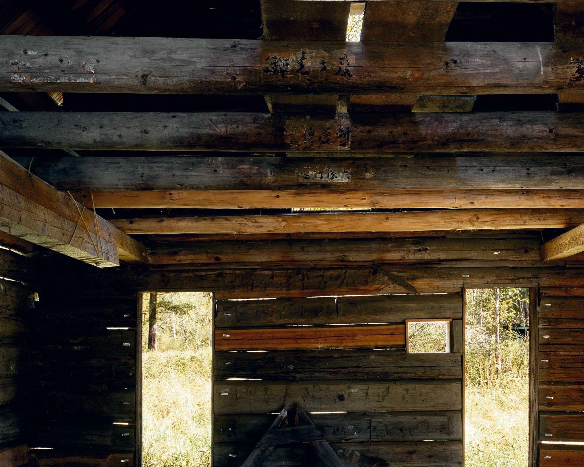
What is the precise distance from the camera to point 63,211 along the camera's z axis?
15.1 feet

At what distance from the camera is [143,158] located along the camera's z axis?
175 inches

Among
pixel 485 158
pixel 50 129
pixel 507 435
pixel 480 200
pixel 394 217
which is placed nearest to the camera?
pixel 50 129

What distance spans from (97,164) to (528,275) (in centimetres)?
481

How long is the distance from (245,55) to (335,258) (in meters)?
4.56

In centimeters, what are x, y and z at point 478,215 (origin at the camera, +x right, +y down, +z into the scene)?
(173, -17, 596)

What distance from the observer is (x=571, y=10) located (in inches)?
109

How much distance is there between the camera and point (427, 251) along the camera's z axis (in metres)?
7.16

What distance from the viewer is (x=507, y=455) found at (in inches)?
343

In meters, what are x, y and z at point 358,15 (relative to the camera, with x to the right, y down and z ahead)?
(1.30, -4.27, 12.75)

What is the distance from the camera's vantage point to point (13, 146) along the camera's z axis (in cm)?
374

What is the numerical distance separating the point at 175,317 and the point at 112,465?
32.3 feet

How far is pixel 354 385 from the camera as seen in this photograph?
7.06m

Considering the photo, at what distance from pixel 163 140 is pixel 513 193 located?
9.43 feet

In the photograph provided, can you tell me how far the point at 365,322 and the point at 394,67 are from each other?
4710mm

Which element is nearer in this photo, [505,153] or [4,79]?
[4,79]

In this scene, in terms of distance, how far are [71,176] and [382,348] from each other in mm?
3990

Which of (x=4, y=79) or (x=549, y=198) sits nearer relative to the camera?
(x=4, y=79)

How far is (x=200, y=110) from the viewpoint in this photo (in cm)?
431

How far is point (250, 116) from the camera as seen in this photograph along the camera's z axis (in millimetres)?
3556

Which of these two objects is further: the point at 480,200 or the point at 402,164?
the point at 480,200

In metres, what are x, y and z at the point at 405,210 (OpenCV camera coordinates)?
(1.11, -0.22, 6.28)

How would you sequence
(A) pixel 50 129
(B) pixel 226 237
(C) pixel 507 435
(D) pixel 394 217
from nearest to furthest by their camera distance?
(A) pixel 50 129, (D) pixel 394 217, (B) pixel 226 237, (C) pixel 507 435
